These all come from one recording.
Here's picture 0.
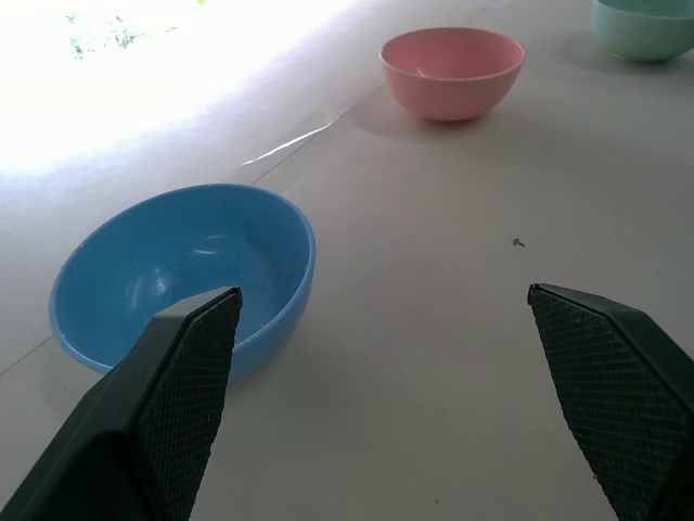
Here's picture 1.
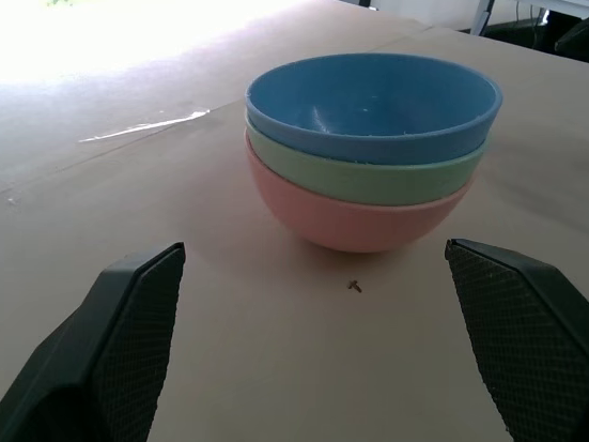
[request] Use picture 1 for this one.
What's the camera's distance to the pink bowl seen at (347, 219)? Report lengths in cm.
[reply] 20.0 cm
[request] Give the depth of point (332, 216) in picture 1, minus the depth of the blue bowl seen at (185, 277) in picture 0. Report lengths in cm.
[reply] -5.9 cm
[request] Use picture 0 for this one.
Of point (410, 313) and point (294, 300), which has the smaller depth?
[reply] point (294, 300)
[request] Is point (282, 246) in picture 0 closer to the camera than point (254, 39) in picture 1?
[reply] yep
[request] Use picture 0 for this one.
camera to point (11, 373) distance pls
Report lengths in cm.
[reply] 23.3 cm
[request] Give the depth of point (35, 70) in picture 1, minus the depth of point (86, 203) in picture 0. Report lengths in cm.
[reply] 9.8 cm
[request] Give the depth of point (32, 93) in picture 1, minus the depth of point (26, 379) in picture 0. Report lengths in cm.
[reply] 17.2 cm
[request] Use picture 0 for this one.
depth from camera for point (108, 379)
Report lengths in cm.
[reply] 6.4 cm
